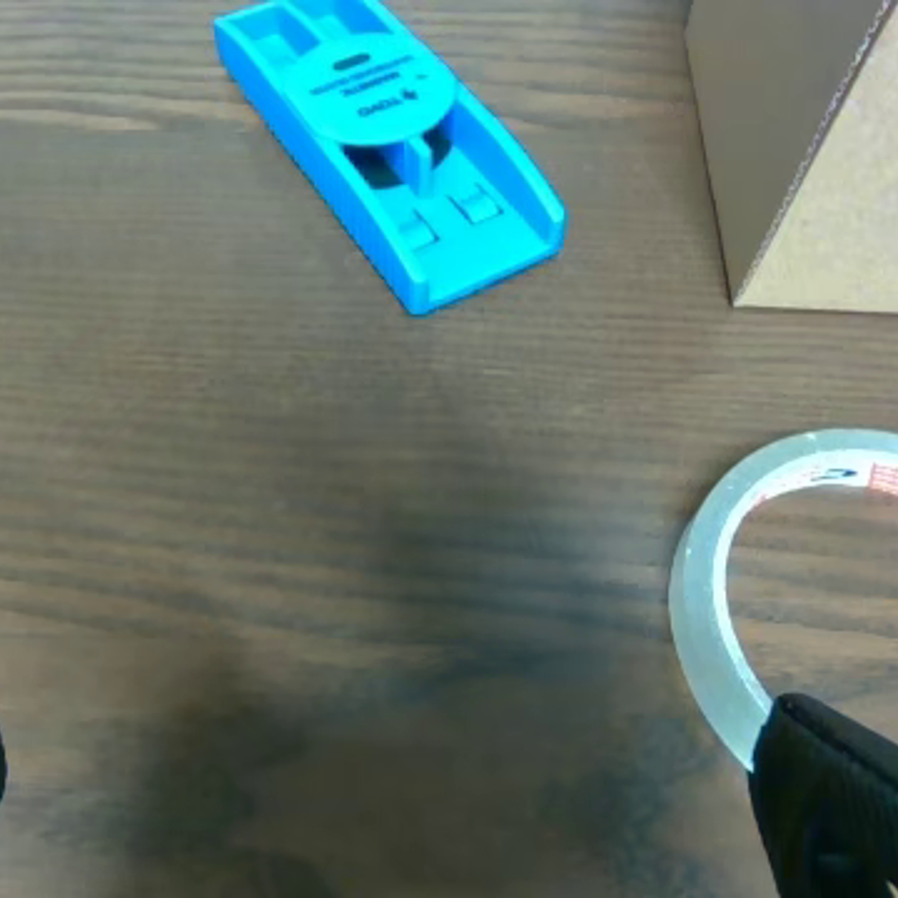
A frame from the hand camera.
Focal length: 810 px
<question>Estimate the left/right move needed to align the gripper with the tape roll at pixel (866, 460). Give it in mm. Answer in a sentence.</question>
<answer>I need to move sideways to line up with the tape roll at pixel (866, 460), and the move is 122 mm right.</answer>
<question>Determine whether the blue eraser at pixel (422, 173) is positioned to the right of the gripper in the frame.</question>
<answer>Yes</answer>
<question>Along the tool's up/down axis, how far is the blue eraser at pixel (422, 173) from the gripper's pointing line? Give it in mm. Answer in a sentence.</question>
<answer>Viewed through the wrist-mounted camera, the blue eraser at pixel (422, 173) is displaced vertically from the gripper's boresight by 40 mm up.</answer>
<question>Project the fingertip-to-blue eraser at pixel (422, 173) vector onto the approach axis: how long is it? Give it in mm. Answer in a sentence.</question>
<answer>The gripper's remaining advance to be level with the blue eraser at pixel (422, 173) is 183 mm.</answer>
